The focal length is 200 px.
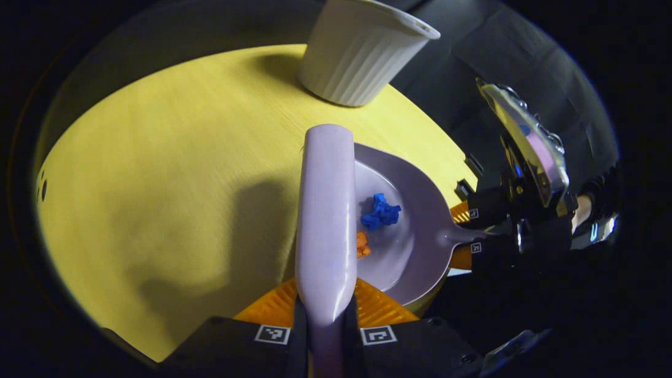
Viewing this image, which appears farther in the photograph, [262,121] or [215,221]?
[262,121]

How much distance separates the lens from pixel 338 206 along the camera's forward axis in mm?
119

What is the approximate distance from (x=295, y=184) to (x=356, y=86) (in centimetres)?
22.9

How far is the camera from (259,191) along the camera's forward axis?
22.5cm

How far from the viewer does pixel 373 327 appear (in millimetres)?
68

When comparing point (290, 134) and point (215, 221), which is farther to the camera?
point (290, 134)

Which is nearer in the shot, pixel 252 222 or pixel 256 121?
pixel 252 222

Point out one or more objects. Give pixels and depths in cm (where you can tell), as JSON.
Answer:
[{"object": "white ribbed garbage bin", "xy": [363, 55]}, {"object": "small broom", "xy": [327, 211], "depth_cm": 11.6}, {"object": "dustpan", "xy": [415, 241], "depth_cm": 26.1}]

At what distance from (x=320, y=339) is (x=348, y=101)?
1.297ft

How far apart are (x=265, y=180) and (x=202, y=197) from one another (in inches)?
3.25

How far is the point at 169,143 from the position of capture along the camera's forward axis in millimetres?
191

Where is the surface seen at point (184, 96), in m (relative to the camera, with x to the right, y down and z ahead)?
(-0.260, -0.187, 0.227)

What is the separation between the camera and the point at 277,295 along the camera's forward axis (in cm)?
10.3

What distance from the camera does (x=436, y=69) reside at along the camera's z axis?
66.6cm

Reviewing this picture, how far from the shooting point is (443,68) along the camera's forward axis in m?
0.647

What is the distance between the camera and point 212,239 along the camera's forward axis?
0.580 ft

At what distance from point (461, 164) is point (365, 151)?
0.431 meters

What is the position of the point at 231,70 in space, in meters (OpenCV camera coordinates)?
(-0.211, -0.283, 0.294)
